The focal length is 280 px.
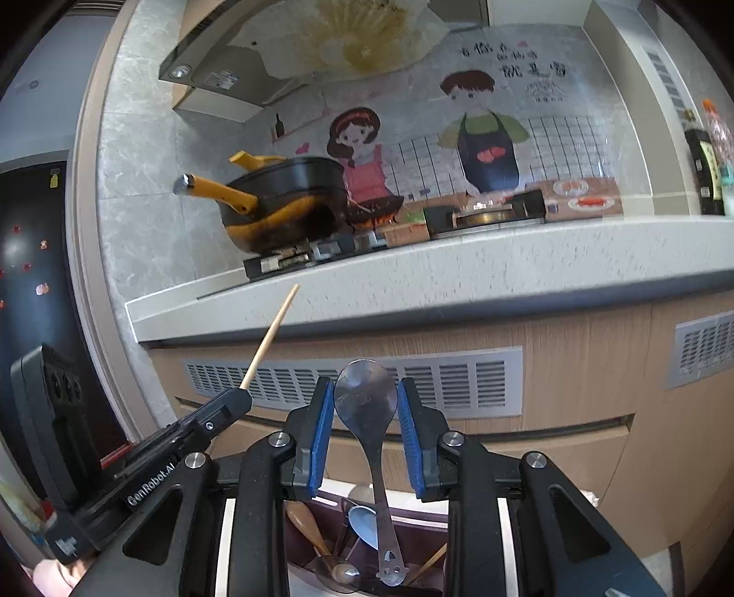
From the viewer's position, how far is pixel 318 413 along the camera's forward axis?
0.099 metres

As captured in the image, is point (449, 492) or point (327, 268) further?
point (327, 268)

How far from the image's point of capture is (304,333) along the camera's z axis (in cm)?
33.4

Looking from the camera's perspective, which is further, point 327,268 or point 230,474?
point 327,268

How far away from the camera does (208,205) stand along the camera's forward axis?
781 millimetres

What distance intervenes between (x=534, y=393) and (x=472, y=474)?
23.1 centimetres

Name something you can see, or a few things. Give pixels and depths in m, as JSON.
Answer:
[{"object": "wooden spoon", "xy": [305, 524], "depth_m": 0.221}, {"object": "speckled white countertop", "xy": [459, 267], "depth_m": 0.219}, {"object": "metal spoon", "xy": [367, 404], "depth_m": 0.120}, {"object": "dark purple utensil holder", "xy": [427, 528], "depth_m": 0.188}]

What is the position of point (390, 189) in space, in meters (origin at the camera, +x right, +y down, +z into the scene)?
(0.074, -0.366, 0.790)

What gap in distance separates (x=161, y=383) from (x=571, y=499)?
82.3cm

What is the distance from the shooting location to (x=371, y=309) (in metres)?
0.262

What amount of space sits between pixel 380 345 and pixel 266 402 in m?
0.227

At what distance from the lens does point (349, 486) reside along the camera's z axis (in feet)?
1.244

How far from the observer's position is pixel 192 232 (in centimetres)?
73.0

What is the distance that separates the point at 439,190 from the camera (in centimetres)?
73.7

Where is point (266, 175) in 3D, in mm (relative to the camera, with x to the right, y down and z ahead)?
(-192, -263, 478)

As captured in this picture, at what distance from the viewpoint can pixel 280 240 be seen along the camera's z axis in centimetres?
55.1

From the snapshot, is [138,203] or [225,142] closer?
[138,203]

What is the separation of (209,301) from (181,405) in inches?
16.38
